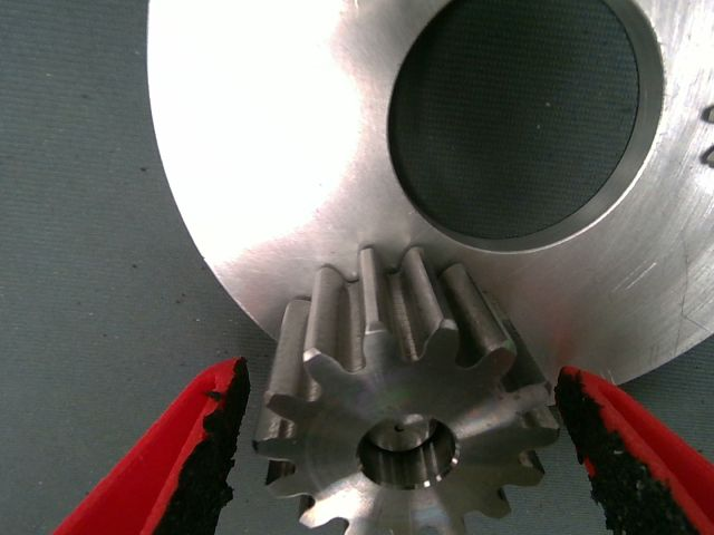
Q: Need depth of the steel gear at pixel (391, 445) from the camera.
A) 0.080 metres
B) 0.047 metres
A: A
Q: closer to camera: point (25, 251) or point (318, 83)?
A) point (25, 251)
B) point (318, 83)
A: B
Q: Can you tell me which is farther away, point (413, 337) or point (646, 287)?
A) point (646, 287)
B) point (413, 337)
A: A
